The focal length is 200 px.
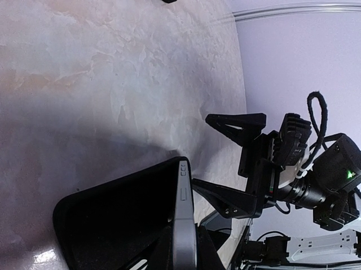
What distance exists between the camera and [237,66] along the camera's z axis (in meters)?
0.53

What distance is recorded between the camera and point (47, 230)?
0.08m

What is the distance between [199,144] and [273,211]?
602 mm

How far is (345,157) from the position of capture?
173mm

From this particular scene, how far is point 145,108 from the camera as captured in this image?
6.59 inches

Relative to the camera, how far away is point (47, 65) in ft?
0.29

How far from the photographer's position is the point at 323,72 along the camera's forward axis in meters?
0.53

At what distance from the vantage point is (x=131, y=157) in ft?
0.49

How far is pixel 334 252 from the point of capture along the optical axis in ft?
1.19

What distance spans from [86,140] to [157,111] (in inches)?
3.28

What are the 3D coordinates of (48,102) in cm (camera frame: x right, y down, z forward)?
(-7.2, -1.8, 9.0)

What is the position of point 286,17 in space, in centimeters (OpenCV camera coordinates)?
(38.4, -43.1, 56.5)

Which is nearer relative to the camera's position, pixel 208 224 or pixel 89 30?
pixel 89 30

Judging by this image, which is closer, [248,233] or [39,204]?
[39,204]

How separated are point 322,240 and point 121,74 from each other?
0.61 metres

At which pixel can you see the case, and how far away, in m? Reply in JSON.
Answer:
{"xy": [113, 218], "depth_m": 0.102}

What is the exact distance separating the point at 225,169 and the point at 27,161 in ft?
1.13

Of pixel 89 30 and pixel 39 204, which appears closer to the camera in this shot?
pixel 39 204
